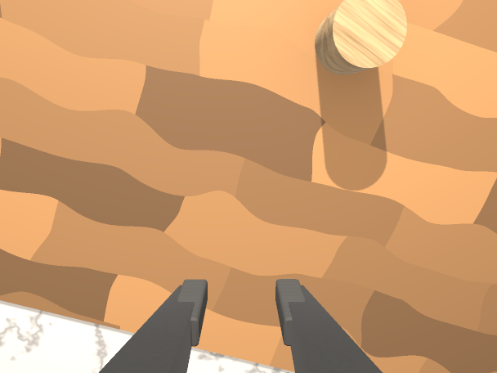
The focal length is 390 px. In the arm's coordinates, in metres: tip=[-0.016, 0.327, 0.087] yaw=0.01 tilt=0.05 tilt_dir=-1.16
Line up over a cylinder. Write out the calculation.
Cylinder: at (360, 35)
Spot straight below the gripper: (238, 195)
Error right in the image ≈ 0.054 m
Error up in the image ≈ 0.082 m
Image right, in the arm's axes = (cos(yaw), sin(yaw)) = (cos(0.01), sin(0.01)) = (1.000, 0.010)
Image up, in the arm's axes = (-sin(yaw), cos(yaw)) = (-0.010, 1.000)
Move = error right × image right + error up × image up = 0.054 × (1.000, 0.010) + 0.082 × (-0.010, 1.000) = (0.053, 0.083) m
Goal = tip + move = (-0.016, 0.327) + (0.053, 0.083) = (0.037, 0.410) m
Length of the move = √(0.053² + 0.083²) = 0.098 m
Lined up before moving (within 0.02 m)? 0.098 ≥ 0.02, so no
